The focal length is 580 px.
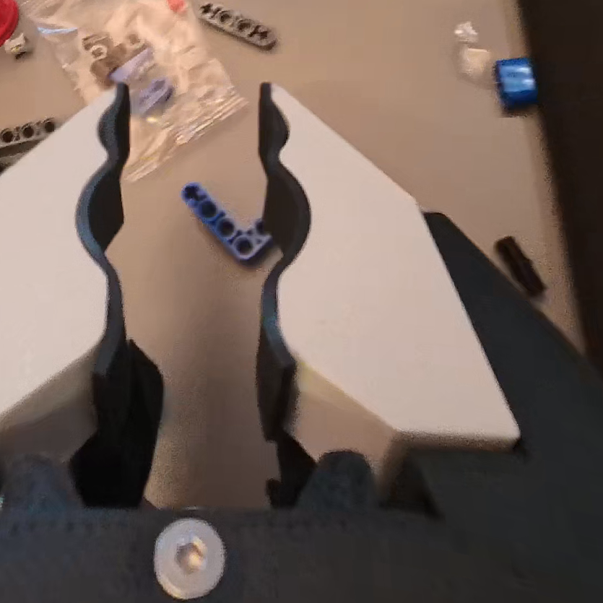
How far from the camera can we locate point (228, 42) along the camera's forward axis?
0.616 feet

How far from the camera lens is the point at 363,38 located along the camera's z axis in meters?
0.185

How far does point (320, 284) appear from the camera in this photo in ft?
0.276

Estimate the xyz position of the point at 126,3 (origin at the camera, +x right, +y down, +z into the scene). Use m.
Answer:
(-0.063, -0.107, 0.186)

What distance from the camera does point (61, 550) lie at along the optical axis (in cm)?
5.3

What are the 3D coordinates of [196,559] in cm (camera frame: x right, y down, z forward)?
(-1.0, 2.2, 5.8)

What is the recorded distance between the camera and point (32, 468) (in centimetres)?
6.1

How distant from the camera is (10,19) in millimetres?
189

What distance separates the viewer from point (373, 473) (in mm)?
74

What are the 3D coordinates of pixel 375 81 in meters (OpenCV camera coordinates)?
(0.024, -0.071, 0.183)

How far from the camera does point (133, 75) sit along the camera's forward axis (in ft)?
0.603

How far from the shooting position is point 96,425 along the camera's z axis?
7.8 centimetres

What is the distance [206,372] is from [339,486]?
116 millimetres
